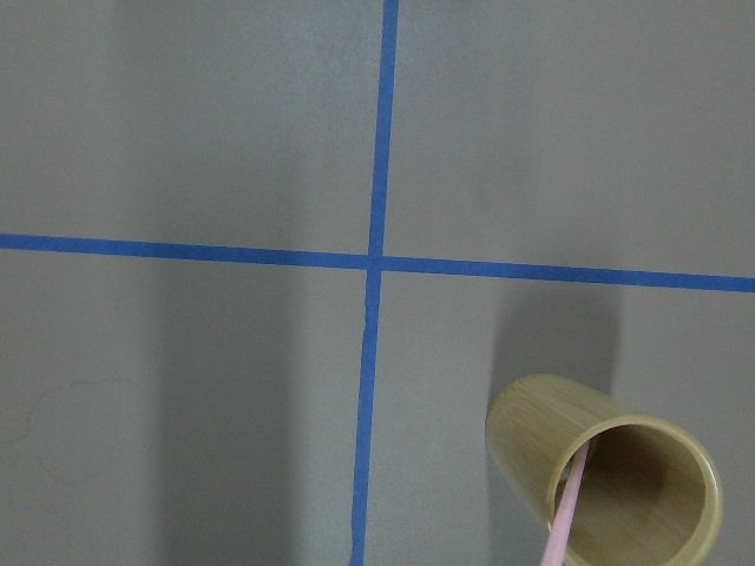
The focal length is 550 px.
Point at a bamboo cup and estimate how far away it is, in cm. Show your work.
Pixel: (649, 507)
Edges: (486, 436), (717, 536)
Size in pixels = √((717 − 486)² + (536 − 436)²) = 252 px
True size ≈ 13.8 cm
Distance = focal length × true size / size in pixels = 550 × 13.8 / 252 = 30.1 cm
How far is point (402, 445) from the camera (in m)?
0.371
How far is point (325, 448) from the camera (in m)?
0.370
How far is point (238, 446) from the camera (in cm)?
36.9
